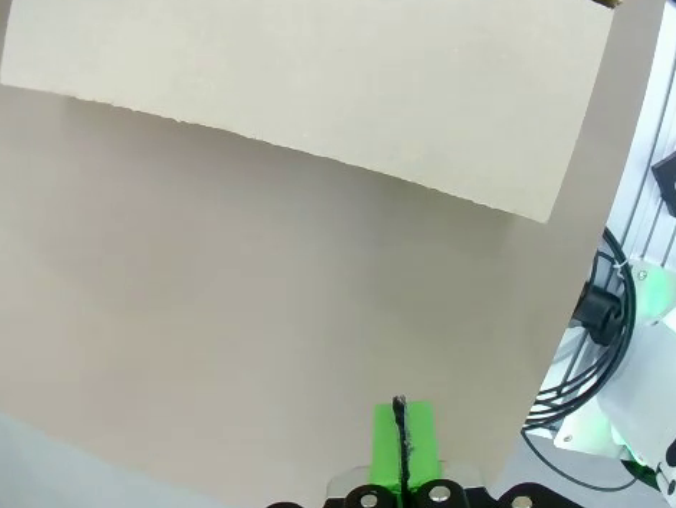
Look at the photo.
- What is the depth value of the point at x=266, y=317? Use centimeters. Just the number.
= 40.1
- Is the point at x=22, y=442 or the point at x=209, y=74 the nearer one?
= point at x=209, y=74
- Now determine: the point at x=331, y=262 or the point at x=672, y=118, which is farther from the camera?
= point at x=672, y=118
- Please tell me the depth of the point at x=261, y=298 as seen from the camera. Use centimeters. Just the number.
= 39.8
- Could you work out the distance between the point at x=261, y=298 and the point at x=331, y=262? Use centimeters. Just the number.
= 6.3
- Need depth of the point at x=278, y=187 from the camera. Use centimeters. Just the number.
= 37.3
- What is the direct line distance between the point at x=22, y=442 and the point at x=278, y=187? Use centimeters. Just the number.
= 181.0
